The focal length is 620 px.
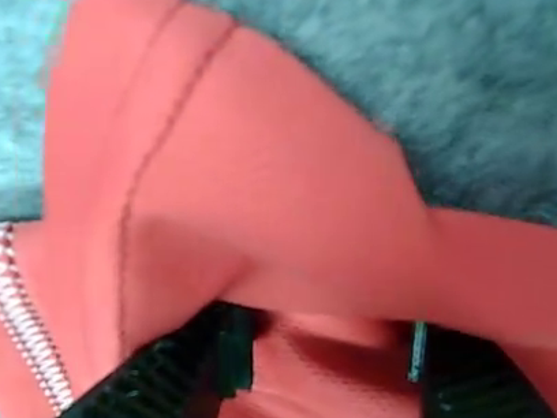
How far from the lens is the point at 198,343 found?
0.371 feet

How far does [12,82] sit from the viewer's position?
0.316 feet

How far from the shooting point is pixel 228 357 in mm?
119

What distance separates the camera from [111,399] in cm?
9.7

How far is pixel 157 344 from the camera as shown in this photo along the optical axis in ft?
0.364

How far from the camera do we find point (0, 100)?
0.098 meters

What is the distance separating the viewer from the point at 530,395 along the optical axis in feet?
0.315
